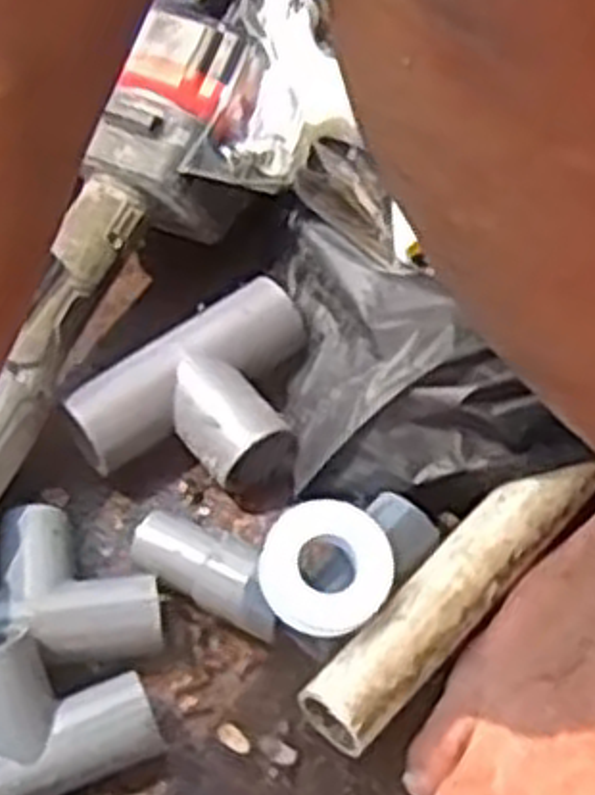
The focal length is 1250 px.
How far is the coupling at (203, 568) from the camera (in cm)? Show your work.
Edge pixels: (131, 540), (276, 620)
True span ~ 7.1 cm
Span in pixels = sqrt((276 - 131)**2 + (620 - 540)**2) = 166 px
Depth = focal length * true span / span in pixels = 1250 * 7.1 / 166 = 53.5 cm
